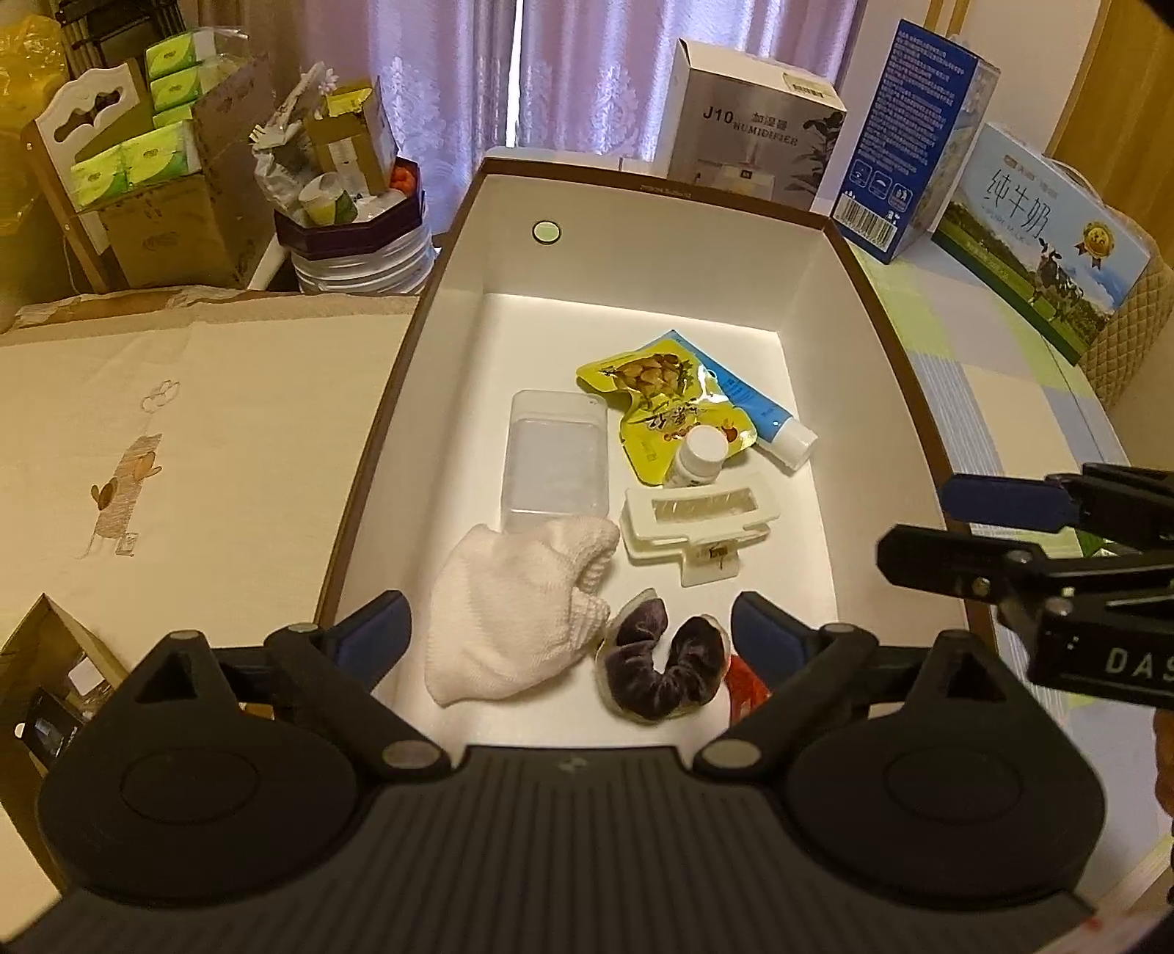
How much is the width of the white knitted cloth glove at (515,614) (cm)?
Approximately 8.0 cm.
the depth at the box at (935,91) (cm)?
The depth is 35.0 cm.
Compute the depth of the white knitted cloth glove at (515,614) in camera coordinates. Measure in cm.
Its depth is about 21.8 cm.
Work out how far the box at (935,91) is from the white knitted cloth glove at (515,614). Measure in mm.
About 586 mm apart.
